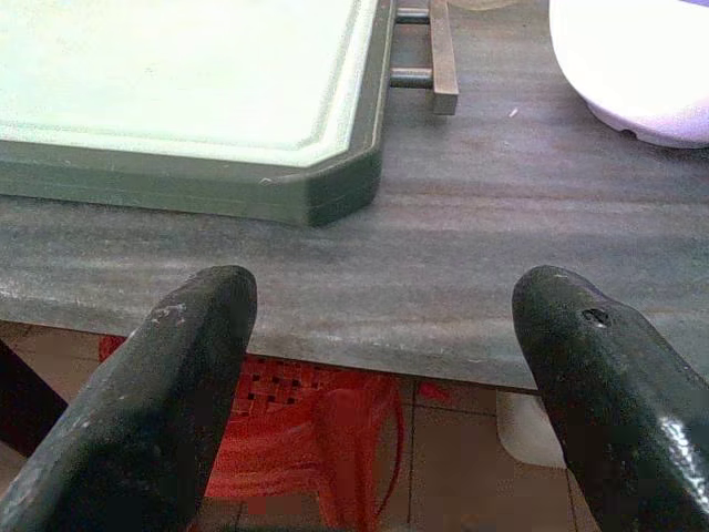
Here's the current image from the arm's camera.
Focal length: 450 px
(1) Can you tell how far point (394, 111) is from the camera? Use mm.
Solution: roughly 220 mm
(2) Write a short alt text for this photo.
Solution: Two black gripper fingers reach over the edge of a grey table holding a pale-topped board and a white bowl-like object.
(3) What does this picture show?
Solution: It shows a grey streaked tabletop with a pale, dark-rimmed board that has a metal handle and a rounded white object, with red plastic furniture on a tiled floor below and two black gripper fingers in front.
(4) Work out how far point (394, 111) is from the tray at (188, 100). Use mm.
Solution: roughly 95 mm
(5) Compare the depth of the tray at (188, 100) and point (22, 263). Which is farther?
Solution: the tray at (188, 100)
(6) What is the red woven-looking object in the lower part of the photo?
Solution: It looks like a red plastic chair or stool.
